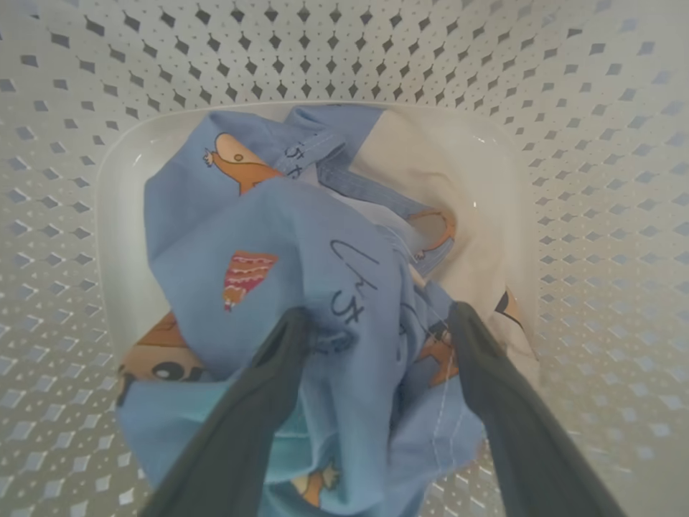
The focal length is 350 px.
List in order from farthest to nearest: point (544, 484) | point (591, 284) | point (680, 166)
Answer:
point (591, 284) > point (680, 166) > point (544, 484)

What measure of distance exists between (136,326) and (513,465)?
0.676ft

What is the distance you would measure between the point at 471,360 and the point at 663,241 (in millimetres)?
132

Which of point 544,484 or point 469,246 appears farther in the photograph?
point 469,246

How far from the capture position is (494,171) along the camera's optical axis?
23.7 cm

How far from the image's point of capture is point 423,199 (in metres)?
0.216

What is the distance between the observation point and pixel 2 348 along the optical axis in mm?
142

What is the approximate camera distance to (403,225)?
20.4 centimetres

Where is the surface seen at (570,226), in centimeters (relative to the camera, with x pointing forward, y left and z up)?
(18.7, -13.0, 1.9)

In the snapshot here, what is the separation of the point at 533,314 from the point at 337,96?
18.2cm

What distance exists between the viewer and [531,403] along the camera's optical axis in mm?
64

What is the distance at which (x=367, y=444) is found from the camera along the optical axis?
0.309 ft

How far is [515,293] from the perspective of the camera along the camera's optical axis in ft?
0.746

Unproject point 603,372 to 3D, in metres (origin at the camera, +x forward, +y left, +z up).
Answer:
(0.164, -0.136, -0.060)

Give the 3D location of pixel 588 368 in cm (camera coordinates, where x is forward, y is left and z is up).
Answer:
(17.3, -13.3, -6.0)

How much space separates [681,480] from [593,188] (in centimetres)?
13.7

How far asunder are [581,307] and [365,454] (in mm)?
158

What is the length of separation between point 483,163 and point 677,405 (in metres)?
0.176

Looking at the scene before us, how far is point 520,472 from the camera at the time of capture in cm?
5.7

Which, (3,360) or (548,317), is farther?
(548,317)

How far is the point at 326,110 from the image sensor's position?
215 mm

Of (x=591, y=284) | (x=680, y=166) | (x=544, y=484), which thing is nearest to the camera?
(x=544, y=484)

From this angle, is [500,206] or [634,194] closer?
[634,194]
